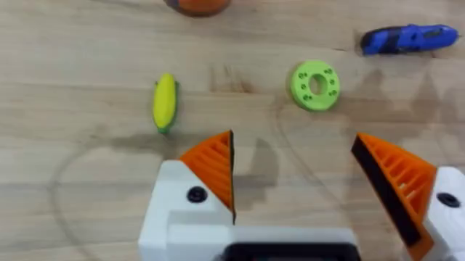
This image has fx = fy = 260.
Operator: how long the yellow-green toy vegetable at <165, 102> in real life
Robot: Roughly 91 mm.
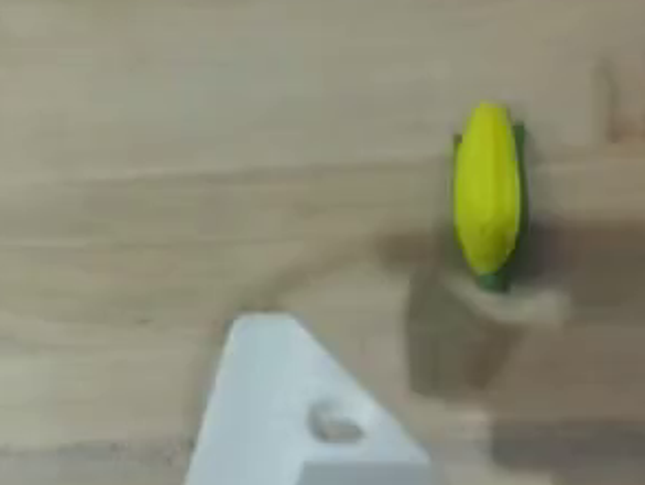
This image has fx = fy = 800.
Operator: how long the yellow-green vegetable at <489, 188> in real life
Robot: Roughly 92 mm.
